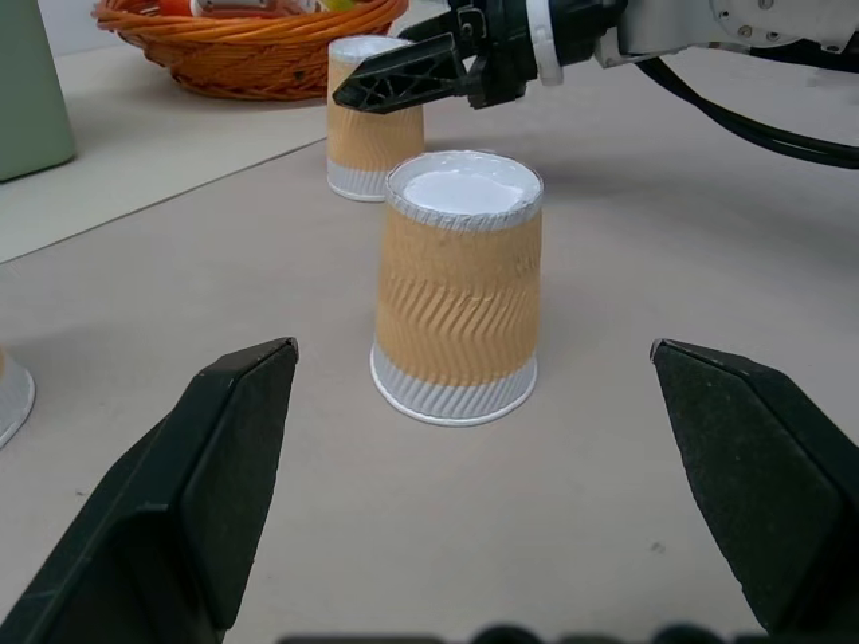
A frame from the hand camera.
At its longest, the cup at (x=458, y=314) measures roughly 4 inches.
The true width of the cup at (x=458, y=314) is 2 inches.
